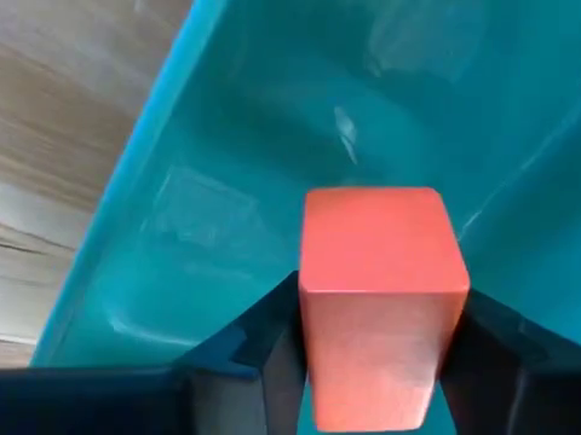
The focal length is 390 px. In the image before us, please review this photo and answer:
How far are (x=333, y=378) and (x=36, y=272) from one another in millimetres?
92

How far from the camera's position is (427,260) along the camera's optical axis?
0.08 meters

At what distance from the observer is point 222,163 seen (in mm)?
115

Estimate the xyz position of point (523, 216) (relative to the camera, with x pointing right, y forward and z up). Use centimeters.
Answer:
(8.7, 13.9, 0.0)

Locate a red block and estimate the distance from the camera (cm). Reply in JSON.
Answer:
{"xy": [381, 290], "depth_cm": 7.2}

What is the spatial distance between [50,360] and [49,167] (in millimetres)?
72

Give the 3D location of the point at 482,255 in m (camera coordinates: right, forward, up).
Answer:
(0.076, 0.149, -0.015)

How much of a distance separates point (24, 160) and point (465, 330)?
0.11 meters

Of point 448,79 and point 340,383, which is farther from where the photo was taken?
point 448,79

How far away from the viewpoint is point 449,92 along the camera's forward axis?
4.63 inches

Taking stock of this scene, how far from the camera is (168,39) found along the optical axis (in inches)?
3.69

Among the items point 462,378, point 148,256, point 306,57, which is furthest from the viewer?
point 148,256

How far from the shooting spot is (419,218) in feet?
0.28

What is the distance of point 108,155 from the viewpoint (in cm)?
10.7

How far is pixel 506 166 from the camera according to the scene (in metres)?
0.14

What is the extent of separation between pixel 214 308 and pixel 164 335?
2.1 centimetres

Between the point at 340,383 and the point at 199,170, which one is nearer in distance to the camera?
the point at 340,383

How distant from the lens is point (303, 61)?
103 mm
